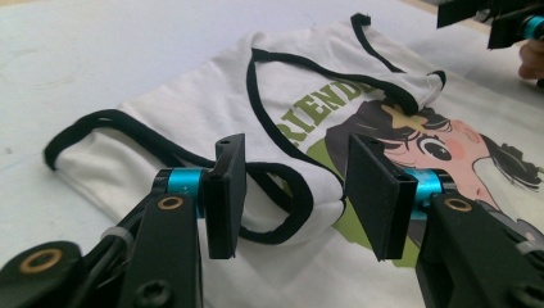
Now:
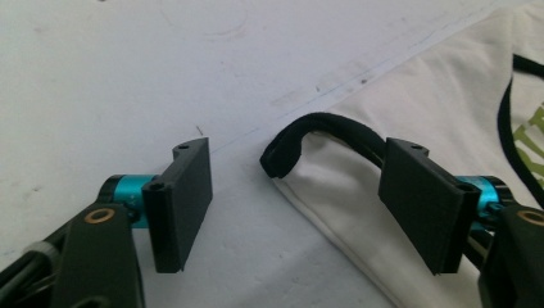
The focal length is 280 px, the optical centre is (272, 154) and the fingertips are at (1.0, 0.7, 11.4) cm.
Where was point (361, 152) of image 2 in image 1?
[134, 138]
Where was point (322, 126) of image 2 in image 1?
[103, 122]
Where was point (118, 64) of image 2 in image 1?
out of view
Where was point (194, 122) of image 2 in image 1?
[5, 146]
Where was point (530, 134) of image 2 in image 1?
[297, 114]
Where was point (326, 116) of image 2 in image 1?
[106, 113]
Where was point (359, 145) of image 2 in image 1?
[131, 133]
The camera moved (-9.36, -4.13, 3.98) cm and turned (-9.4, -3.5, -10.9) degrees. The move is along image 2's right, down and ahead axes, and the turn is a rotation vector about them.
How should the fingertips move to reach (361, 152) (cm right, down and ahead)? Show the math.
Same point in image 1: (134, 138)
Lens distortion: small
With the camera's turn undone = (134, 138) rotated by (9.4, 3.5, 10.9) degrees = (161, 68)
Parallax in x = 161 − 361 = -200 px
Pixels from centre = 161 − 272 = -111 px
Depth = (focal length × move right − pixels from centre × move ahead) ÷ parallax = (280 × (-9.36) − (-111) × 3.98) ÷ (-200) = (-2620.8 − (-441.78)) ÷ (-200) = -2179.02 ÷ (-200) = 10.9 cm
Right of the camera = (x − centre x) × depth ÷ focal length = (361 − 272) × 10.9 ÷ 280 = 3.5 cm
Down from the camera = (y − centre y) × depth ÷ focal length = (152 − 154) × 10.9 ÷ 280 = -0.1 cm
Offset = (right, down, depth) − fingertips = (3.5, -0.1, 10.9) − (1.0, 0.7, 11.4) = (2.5, -0.8, -0.5) cm
Between the fingers? maybe
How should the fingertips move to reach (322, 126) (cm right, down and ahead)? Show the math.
Same point in image 1: (103, 122)
Lens distortion: small
With the camera's turn undone = (103, 122) rotated by (9.4, 3.5, 10.9) degrees = (132, 46)
Parallax in x = 132 − 322 = -190 px
Pixels from centre = 132 − 272 = -140 px
Depth = (focal length × move right − pixels from centre × move ahead) ÷ parallax = (280 × (-9.36) − (-140) × 3.98) ÷ (-190) = (-2620.8 − (-557.2)) ÷ (-190) = -2063.6 ÷ (-190) = 10.9 cm
Right of the camera = (x − centre x) × depth ÷ focal length = (322 − 272) × 10.9 ÷ 280 = 1.9 cm
Down from the camera = (y − centre y) × depth ÷ focal length = (126 − 154) × 10.9 ÷ 280 = -1.1 cm
Offset = (right, down, depth) − fingertips = (1.9, -1.1, 10.9) − (1.0, 0.7, 11.4) = (0.9, -1.8, -0.5) cm
Between the fingers? no
